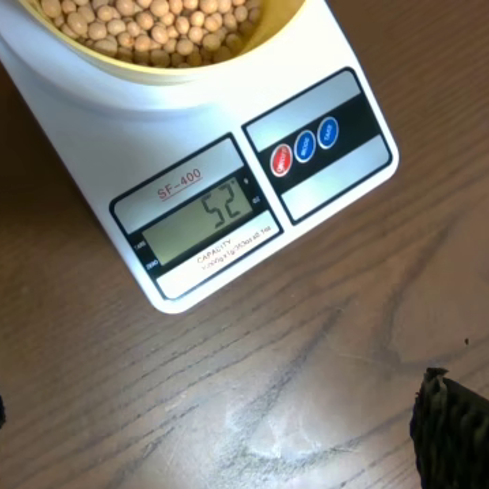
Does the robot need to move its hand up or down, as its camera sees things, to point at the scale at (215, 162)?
up
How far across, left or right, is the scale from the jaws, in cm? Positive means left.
-0.2
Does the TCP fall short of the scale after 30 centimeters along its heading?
No
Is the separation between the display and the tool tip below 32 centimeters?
Yes
